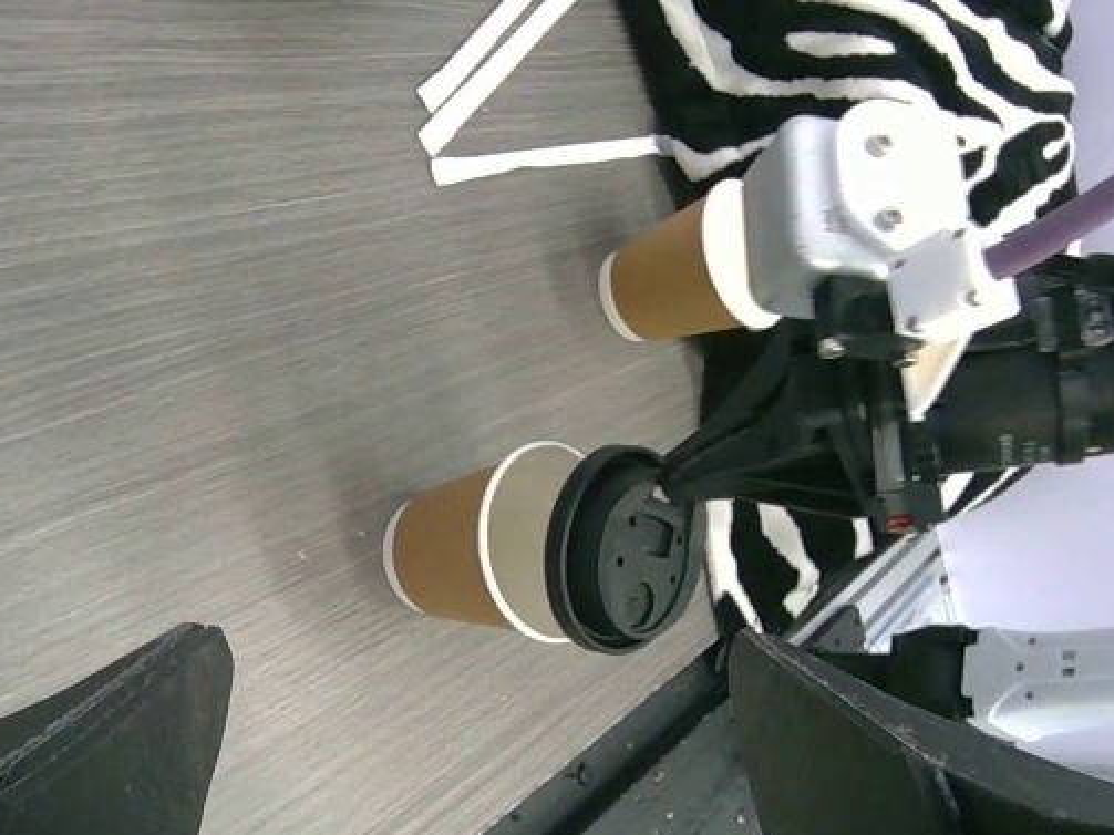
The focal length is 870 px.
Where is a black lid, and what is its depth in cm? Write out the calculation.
Position in the image: (621, 548)
Opposite edges: (625, 448), (625, 652)
Size in pixels = 652 − 448 = 204 px
Real size ≈ 8.3 cm
Distance from the camera = focal length × real size ÷ size in pixels = 870 × 8.3 ÷ 204 = 35.4 cm
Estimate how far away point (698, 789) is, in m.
0.586
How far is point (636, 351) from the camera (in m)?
0.582
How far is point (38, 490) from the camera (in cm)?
32.8
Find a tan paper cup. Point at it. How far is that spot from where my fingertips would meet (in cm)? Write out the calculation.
Where the fingertips would meet: pixel (478, 643), depth ≈ 14.9 cm
Tan paper cup: pixel (676, 282), depth ≈ 50.7 cm
Forward = object depth − fingertip depth = 50.7 − 14.9 = 35.8 cm
Right of the fingertips ≈ 10.7 cm
Down from the fingertips ≈ -16.7 cm
Straight-line distance = √(forward² + right² + down²) = √(35.8² + 10.7² + (-16.7)²) = 40.9 cm
